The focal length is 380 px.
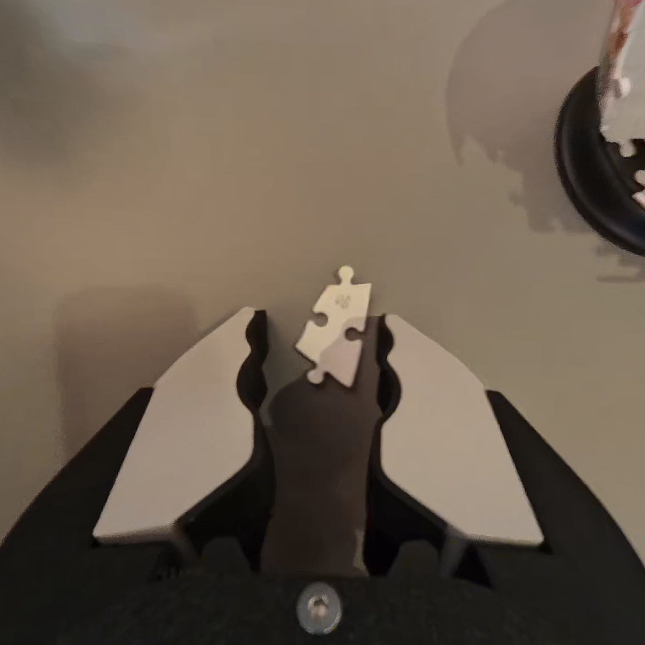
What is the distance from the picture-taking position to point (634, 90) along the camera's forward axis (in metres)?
0.12

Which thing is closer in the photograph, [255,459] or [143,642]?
[143,642]

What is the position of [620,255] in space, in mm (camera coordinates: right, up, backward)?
(123, 26, -157)

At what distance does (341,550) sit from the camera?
133 millimetres

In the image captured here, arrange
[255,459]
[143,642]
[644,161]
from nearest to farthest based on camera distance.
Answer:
[143,642], [255,459], [644,161]

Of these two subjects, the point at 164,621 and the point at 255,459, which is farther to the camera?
the point at 255,459

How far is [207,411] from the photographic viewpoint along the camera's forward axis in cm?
8.3

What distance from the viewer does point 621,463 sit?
0.14 meters

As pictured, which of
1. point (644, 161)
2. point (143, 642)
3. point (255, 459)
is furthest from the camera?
point (644, 161)

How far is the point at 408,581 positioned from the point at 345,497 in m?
0.09

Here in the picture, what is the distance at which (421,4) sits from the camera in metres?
0.17

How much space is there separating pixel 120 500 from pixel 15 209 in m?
0.14

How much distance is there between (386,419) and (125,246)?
0.12 meters

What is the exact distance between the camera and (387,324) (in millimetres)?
118

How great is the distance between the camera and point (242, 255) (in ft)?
0.49

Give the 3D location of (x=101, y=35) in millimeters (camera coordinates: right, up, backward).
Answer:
(-89, 114, -160)

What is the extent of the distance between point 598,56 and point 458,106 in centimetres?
6.7

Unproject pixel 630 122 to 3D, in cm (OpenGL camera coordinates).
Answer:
(10.6, 6.8, -13.5)

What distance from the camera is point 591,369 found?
0.15 m

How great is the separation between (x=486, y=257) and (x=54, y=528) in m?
0.16

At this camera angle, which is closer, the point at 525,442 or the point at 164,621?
the point at 164,621

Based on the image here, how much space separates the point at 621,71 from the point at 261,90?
123mm

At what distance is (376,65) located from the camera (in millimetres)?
165
